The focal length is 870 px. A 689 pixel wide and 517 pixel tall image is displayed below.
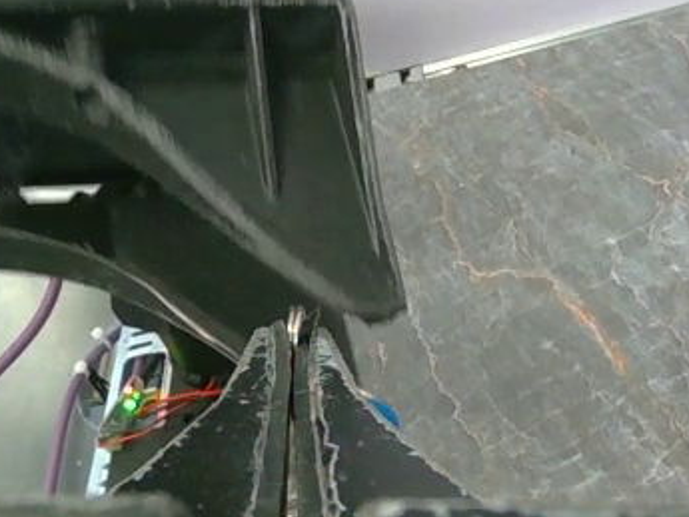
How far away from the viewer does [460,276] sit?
1.675ft

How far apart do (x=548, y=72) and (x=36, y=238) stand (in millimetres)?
459

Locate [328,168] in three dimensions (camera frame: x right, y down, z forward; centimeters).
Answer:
(-0.4, -2.0, 19.4)

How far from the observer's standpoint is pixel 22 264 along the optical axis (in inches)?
9.63

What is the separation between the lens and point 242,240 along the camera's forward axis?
18.4 centimetres

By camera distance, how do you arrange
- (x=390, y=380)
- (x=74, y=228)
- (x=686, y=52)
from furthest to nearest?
(x=686, y=52), (x=390, y=380), (x=74, y=228)

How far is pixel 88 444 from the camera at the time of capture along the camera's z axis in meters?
0.50

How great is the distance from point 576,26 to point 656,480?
42.6cm

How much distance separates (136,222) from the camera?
0.792 feet

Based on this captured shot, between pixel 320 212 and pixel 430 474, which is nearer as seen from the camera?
pixel 430 474

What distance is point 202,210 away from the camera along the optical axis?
18.7 cm

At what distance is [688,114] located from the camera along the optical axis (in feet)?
1.79

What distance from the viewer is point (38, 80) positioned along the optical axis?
0.19 metres

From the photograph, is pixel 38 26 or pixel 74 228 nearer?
pixel 38 26

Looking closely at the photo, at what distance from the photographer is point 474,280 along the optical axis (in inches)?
19.93

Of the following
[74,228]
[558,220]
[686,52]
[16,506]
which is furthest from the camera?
[686,52]

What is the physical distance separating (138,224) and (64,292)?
39.1 cm

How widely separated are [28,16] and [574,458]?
32.5cm

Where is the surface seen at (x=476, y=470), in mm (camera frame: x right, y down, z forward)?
(64, 103, 425)

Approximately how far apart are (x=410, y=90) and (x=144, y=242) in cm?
44.2

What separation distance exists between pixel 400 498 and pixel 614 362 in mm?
390

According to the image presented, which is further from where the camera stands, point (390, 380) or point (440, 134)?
point (440, 134)

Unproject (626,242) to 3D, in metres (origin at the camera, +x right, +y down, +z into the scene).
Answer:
(0.157, -0.009, 0.492)
